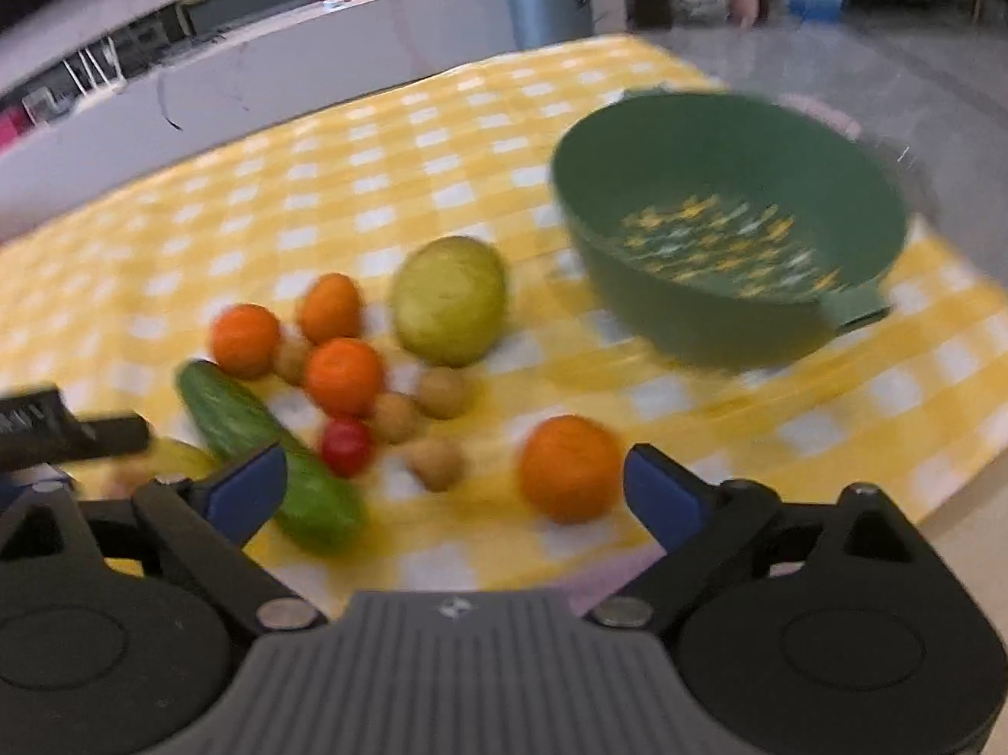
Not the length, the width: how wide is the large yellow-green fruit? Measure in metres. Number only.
0.060

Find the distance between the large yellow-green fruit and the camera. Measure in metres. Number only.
0.271

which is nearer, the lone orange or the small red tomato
lone orange

